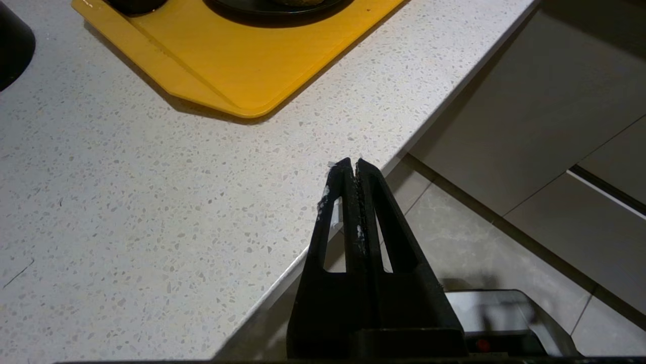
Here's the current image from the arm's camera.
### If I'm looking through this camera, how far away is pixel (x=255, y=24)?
Roughly 35.1 cm.

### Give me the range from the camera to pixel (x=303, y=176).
Roughly 27.6 cm.

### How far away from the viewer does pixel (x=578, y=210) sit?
Roughly 80.5 cm.

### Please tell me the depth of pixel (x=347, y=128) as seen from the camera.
Roughly 29.7 cm.

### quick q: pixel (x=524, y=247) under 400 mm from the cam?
No.

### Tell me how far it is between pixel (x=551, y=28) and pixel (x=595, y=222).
Roughly 50.1 cm.

